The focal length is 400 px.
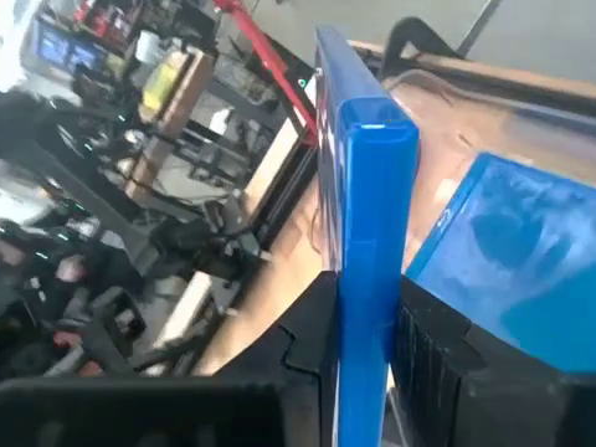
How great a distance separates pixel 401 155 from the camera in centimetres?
7.2

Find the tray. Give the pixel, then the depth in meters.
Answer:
[550,268], 0.267 meters

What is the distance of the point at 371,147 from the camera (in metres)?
0.072

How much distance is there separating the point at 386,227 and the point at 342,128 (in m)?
0.021

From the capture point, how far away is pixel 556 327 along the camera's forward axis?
250 mm

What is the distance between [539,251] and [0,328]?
16.71 inches

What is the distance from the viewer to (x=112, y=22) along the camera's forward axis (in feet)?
9.195

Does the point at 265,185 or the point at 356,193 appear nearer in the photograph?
the point at 356,193

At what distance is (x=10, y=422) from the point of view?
0.038 metres

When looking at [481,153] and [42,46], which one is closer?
[481,153]

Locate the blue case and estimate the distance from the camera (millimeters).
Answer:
(361,212), 77 millimeters

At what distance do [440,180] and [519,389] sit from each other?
37.1cm

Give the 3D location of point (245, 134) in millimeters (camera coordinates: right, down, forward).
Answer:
(-316, -543, 2487)

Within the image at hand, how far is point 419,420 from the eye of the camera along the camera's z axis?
0.082m

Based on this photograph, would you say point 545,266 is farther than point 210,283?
No

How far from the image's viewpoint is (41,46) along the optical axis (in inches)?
108.27

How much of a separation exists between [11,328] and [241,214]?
0.409 meters

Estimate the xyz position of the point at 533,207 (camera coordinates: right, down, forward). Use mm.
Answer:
(180, -12, 292)

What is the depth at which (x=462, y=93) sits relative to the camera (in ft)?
1.321
